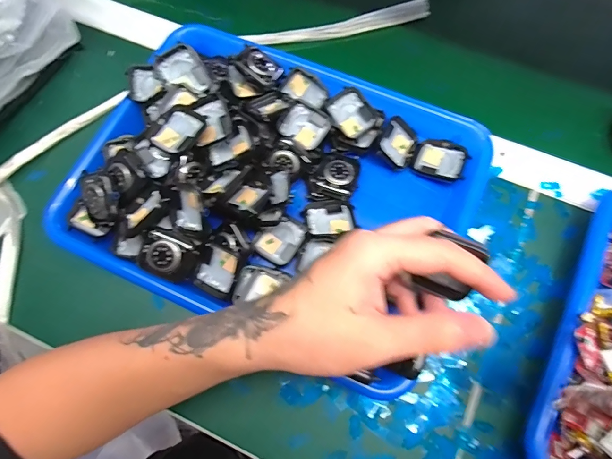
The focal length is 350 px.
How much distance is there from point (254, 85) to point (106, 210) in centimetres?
17.1

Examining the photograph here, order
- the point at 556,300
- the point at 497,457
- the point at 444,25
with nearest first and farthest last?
the point at 497,457 → the point at 556,300 → the point at 444,25

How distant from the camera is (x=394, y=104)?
0.329m

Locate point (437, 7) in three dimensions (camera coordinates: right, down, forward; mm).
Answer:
(344, -583, 926)

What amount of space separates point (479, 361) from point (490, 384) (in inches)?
0.75

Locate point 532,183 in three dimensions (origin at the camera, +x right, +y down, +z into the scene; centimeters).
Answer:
(21.1, -4.2, 32.8)

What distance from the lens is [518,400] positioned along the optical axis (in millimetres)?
277

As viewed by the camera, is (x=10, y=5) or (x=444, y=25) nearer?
(x=10, y=5)

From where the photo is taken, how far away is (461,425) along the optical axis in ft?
0.897

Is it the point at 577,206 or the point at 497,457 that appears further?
the point at 577,206

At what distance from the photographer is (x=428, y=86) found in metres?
1.093

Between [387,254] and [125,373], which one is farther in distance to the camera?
[125,373]

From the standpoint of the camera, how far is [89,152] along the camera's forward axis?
31.7 centimetres

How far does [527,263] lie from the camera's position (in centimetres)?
30.8

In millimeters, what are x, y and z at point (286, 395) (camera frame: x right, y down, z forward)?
(-16, 132, 280)

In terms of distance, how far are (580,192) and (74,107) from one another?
0.522 m

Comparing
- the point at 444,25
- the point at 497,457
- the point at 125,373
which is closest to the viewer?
the point at 125,373

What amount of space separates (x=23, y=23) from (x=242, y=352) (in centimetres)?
36.7

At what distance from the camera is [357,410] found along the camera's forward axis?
0.278 meters

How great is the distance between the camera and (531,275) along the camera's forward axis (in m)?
0.304

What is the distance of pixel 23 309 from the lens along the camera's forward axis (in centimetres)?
36.1

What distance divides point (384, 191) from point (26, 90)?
37.3 centimetres

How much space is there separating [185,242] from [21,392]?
141 mm
